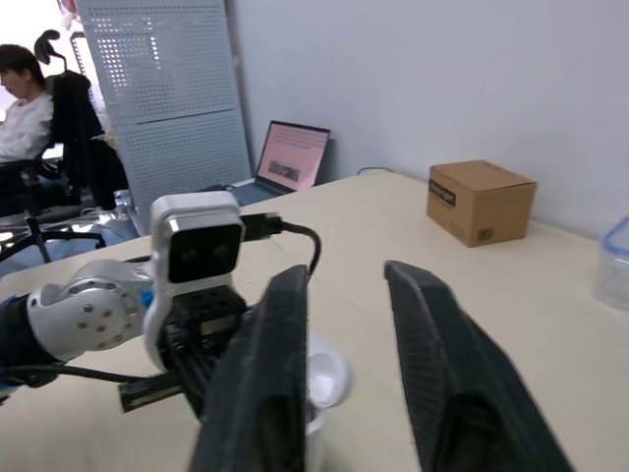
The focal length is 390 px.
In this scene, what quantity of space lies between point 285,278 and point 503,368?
0.150 ft

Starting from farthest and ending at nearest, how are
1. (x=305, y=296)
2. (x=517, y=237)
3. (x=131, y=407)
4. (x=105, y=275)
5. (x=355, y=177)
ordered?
(x=355, y=177) > (x=517, y=237) > (x=105, y=275) > (x=131, y=407) > (x=305, y=296)

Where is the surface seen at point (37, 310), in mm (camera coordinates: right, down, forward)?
(-199, 51, 273)

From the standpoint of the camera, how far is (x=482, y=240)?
585mm

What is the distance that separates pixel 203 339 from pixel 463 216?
48.8cm

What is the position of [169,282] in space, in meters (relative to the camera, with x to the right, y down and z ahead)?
(-0.087, 0.026, 0.230)

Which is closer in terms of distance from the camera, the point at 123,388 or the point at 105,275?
the point at 123,388

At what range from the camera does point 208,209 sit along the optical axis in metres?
0.221

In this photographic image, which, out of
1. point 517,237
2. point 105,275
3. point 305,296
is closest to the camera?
point 305,296

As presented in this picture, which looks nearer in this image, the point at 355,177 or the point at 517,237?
the point at 517,237

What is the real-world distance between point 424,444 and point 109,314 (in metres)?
0.274

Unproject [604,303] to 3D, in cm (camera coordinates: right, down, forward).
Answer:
(35.3, 7.8, 46.3)

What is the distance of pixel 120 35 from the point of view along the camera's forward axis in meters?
1.283

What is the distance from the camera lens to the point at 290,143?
4.103 feet

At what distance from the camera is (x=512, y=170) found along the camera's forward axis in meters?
0.679

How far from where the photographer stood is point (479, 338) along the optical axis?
0.067 metres

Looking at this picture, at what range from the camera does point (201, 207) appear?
218 millimetres

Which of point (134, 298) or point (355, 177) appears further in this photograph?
point (355, 177)

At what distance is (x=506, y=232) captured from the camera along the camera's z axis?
0.588 meters

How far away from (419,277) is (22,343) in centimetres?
30.1

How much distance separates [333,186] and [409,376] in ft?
2.649

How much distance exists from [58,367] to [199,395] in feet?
0.518

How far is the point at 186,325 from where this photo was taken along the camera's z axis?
218mm
